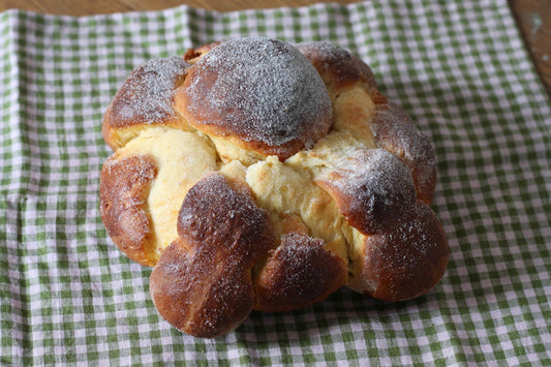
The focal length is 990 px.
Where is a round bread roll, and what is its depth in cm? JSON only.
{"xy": [268, 183], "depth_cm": 60.3}
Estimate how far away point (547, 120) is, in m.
0.77
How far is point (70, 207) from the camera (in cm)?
69.8
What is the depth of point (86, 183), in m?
0.71
